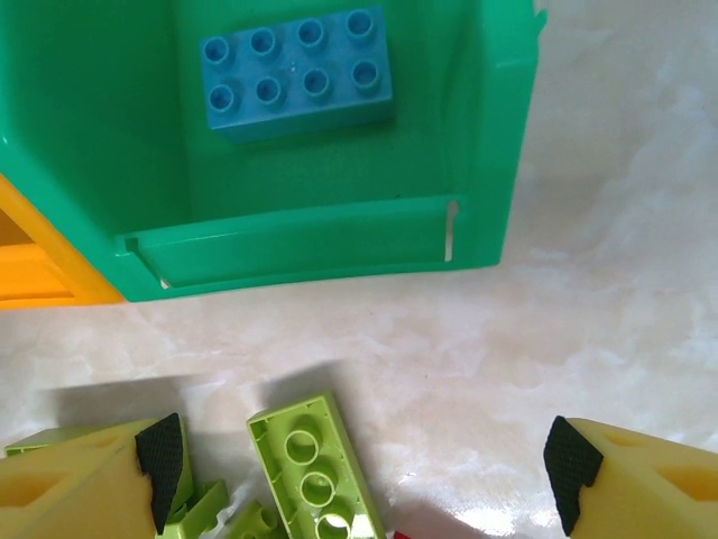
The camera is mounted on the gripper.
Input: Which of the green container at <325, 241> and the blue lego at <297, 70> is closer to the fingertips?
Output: the green container
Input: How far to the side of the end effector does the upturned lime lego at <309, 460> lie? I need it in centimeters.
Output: 1.8 cm to the left
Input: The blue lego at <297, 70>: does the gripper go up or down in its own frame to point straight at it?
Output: up
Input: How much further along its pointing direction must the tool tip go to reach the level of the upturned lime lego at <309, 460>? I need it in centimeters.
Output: around 4.4 cm
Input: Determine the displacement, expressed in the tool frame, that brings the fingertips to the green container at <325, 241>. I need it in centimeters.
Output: 1.0 cm to the left, 2.6 cm up, 4.8 cm forward
